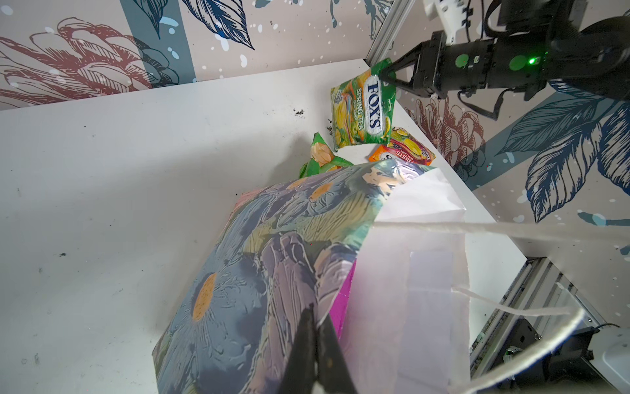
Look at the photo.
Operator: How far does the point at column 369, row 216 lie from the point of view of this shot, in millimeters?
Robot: 109
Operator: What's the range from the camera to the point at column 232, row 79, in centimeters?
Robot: 52.0
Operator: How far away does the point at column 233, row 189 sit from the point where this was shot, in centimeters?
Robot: 40.1
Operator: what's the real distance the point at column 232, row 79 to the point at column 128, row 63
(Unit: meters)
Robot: 0.191
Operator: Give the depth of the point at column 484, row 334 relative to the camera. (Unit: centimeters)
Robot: 43.5
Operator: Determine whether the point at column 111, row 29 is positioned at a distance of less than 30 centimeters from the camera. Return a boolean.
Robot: False
